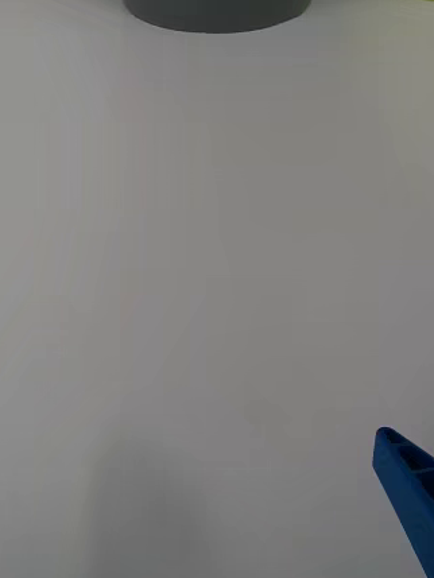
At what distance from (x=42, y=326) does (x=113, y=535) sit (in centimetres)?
8.6

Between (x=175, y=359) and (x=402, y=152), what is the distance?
0.580ft

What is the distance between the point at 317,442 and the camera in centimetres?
17.5

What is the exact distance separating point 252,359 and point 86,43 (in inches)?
11.52

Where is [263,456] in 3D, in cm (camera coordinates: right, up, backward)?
(1.5, -5.4, -17.1)

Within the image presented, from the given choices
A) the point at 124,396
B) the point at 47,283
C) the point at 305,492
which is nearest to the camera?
the point at 305,492

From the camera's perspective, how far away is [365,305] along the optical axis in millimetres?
216

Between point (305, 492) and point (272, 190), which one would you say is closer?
point (305, 492)

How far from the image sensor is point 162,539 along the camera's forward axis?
152mm

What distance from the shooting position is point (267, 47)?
0.37 m

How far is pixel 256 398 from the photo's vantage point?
0.18 metres

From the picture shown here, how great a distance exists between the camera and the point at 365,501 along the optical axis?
16.2 centimetres

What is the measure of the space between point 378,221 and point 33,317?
159 millimetres

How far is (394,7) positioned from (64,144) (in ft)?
0.96

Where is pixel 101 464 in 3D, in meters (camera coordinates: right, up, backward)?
(-0.037, -0.056, -0.167)

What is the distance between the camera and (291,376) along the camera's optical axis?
0.19m

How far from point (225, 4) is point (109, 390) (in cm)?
30.6

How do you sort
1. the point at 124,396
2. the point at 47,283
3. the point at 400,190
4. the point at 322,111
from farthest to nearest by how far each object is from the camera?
the point at 322,111, the point at 400,190, the point at 47,283, the point at 124,396

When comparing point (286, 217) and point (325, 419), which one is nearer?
point (325, 419)

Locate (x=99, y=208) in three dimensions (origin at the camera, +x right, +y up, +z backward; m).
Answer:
(-0.057, 0.039, -0.254)

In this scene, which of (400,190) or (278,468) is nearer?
(278,468)

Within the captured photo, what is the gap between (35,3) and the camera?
0.43 metres

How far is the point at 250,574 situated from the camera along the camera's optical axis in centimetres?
14.7
